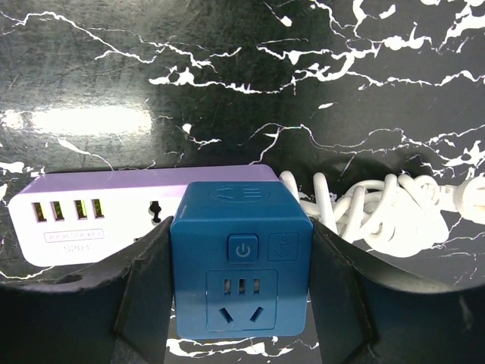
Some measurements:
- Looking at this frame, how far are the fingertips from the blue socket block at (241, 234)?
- My estimate: 36 mm.
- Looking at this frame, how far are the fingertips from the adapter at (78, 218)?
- My estimate: 97 mm.
